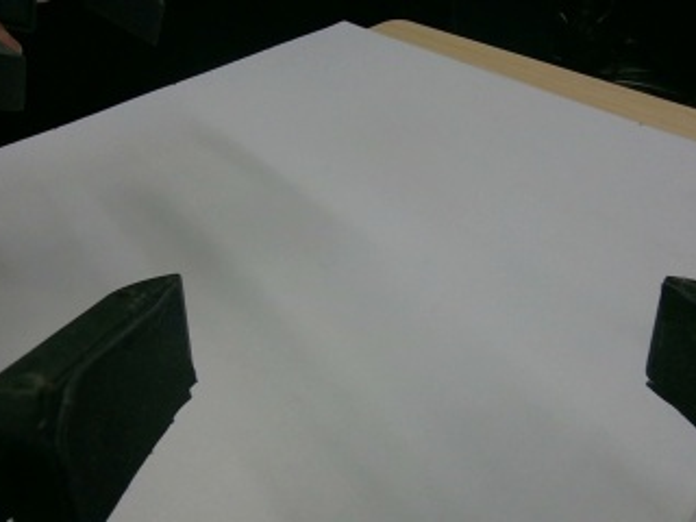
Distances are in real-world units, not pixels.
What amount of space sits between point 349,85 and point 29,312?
0.343m

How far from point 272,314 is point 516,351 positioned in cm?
14.1

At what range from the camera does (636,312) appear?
25.8cm

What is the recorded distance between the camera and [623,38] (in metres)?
1.743

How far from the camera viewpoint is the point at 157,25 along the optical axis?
24.5 cm

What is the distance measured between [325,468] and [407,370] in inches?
2.52

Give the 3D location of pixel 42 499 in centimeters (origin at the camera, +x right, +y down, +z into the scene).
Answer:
(-3.6, 2.8, 5.7)

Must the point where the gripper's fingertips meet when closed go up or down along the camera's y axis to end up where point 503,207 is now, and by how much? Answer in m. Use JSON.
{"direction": "up", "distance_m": 0.044}

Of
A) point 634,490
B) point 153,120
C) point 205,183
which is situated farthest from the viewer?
point 153,120

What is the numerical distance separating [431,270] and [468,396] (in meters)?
0.088

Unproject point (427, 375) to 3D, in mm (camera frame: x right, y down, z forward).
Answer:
(42, 60, 246)

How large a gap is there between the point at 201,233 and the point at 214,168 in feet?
0.268

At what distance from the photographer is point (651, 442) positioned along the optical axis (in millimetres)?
208

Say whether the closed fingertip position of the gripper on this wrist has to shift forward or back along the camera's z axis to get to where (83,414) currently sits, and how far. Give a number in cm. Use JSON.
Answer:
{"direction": "back", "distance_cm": 5.2}

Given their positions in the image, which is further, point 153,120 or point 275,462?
point 153,120

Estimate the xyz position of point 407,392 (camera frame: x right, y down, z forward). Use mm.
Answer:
(31, 67, 240)

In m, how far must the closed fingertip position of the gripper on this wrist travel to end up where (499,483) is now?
0.140

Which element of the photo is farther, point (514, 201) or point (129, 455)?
point (514, 201)

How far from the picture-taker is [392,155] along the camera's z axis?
391mm

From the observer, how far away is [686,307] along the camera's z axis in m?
0.077

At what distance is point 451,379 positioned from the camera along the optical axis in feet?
0.795

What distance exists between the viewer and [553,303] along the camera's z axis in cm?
26.9

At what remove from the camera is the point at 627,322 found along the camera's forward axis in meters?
0.254

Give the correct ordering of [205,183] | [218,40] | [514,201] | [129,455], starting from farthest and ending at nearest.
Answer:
[218,40] > [205,183] > [514,201] > [129,455]

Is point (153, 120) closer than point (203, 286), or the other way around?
point (203, 286)

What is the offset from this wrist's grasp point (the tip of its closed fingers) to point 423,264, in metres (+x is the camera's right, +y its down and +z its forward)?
(0.033, -0.004, 0.190)

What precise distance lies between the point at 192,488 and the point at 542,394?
0.566 feet
